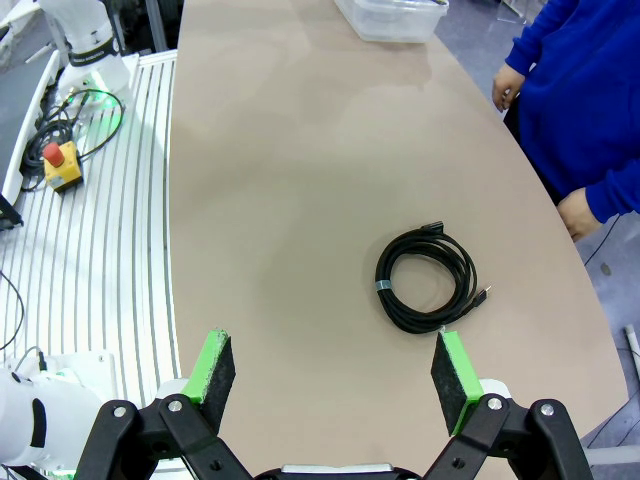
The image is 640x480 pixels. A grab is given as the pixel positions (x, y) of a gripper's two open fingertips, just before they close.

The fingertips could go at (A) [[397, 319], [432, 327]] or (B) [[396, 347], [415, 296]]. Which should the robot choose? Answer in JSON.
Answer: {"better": "B", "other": "too_narrow"}

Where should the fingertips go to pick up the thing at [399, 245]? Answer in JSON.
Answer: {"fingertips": [[386, 234], [409, 266]]}

